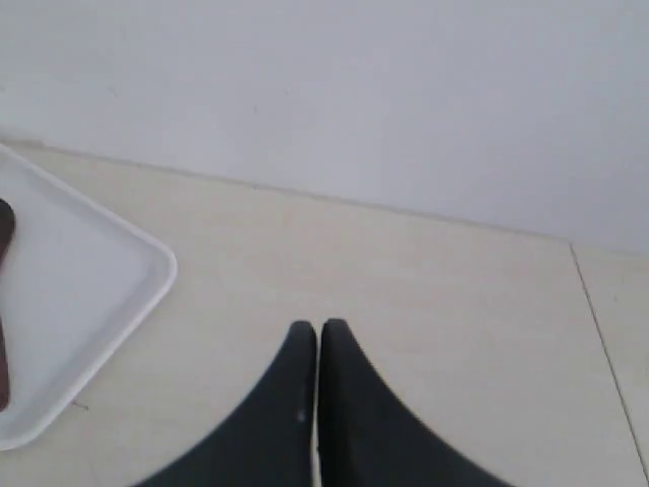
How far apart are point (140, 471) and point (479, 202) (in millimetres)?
405

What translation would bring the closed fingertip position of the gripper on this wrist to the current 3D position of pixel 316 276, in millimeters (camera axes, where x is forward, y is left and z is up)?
(366, 5, -21)

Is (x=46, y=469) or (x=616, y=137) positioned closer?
(x=46, y=469)

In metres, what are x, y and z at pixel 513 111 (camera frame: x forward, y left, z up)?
(0.442, -0.168, 0.098)

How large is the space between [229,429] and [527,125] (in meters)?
0.45

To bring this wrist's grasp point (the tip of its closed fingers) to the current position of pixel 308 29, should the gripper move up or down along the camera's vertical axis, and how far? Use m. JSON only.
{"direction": "up", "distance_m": 0.181}

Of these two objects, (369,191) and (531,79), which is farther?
(369,191)

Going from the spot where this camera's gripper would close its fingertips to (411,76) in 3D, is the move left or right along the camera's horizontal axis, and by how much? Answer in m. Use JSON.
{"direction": "right", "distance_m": 0.075}

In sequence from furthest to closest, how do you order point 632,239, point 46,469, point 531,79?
point 632,239 → point 531,79 → point 46,469

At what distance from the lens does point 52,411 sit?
1.179ft

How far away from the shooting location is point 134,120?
0.47 meters

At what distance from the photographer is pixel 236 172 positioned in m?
0.52

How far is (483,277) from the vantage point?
53.1 centimetres

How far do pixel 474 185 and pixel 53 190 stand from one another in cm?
41.5

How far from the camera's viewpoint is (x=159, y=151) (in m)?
0.51

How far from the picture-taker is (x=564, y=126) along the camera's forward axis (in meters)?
0.46

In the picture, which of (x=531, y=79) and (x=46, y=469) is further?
(x=531, y=79)

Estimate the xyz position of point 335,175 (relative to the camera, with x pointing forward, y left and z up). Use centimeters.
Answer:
(52.0, -1.4, 4.9)

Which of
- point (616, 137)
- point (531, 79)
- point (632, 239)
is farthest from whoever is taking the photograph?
point (632, 239)

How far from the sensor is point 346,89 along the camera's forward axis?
432mm

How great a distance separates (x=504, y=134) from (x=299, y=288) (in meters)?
0.24

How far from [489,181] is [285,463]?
0.49 metres

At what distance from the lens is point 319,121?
1.515ft

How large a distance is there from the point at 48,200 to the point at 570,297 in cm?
53.7

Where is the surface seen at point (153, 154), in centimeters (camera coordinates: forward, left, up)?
(51.0, 17.1, 6.9)

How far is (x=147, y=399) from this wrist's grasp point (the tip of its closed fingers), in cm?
31.6

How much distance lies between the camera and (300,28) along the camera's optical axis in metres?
0.39
